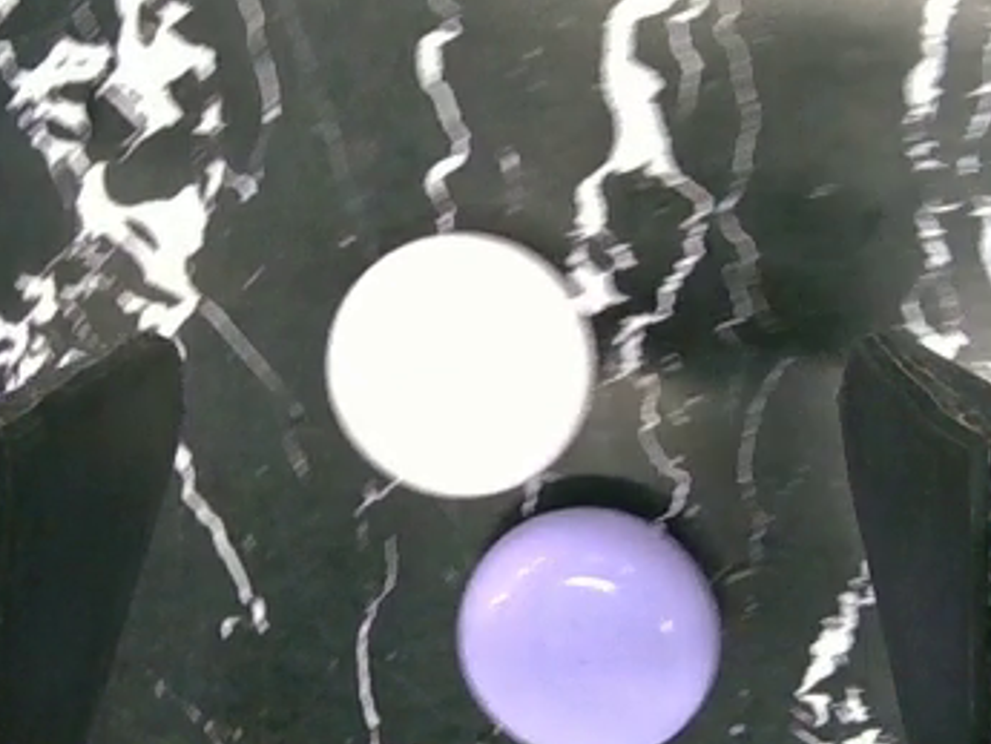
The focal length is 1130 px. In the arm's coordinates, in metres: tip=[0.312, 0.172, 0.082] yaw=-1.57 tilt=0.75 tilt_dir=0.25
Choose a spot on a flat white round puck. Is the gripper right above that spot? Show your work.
Flat white round puck: pixel (461, 363)
Where the gripper would land: (598, 262)
Error right in the image ≈ -0.022 m
Error up in the image ≈ -0.017 m
Image right, in the arm's axes = (cos(yaw), sin(yaw)) = (cos(-1.57), sin(-1.57)) = (0.001, -1.000)
Image up, in the arm's axes = (-sin(yaw), cos(yaw)) = (1.000, 0.001)
Move = error right · image right + error up · image up = -0.022 · (0.001, -1.000) + (-0.017) · (1.000, 0.001) = (-0.017, 0.022) m
Goal = tip + move = (0.312, 0.172) + (-0.017, 0.022) = (0.295, 0.194) m
Distance to move = √((-0.017)² + 0.022²) = 0.028 m
Lined up (within 0.02 m)? 0.028 ≥ 0.02, so no
